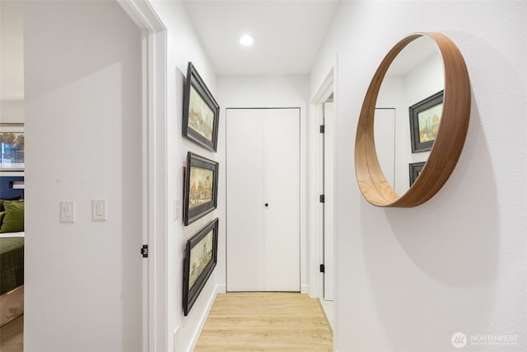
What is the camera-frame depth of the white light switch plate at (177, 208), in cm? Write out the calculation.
Edges: (176, 197), (176, 219)
Real size across the view ≈ 13.6 cm
Apparent size = 219 - 197 = 22 px
Focal length ≈ 250 px
Depth = focal length * real size / apparent size = 250 * 13.6 / 22 = 154.5 cm
